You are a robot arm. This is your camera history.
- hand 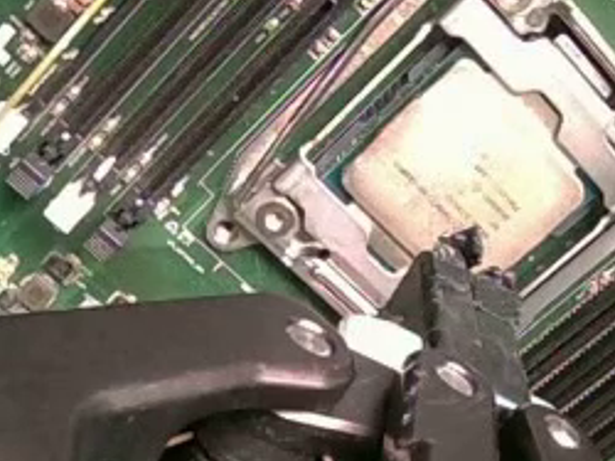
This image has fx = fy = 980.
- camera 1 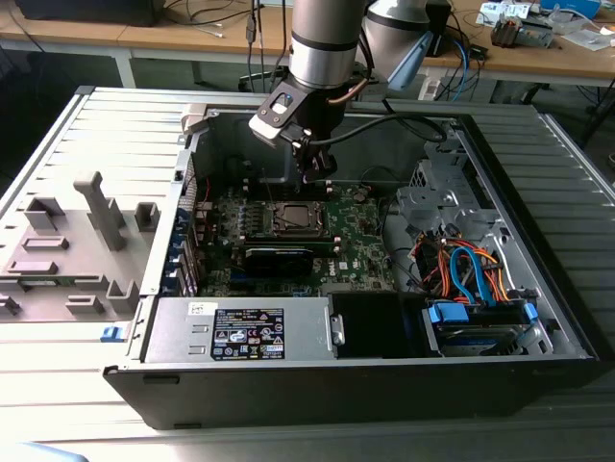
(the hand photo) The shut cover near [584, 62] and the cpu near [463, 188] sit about 3.6 cm from each other.
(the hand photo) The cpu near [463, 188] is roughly 4.3 cm across.
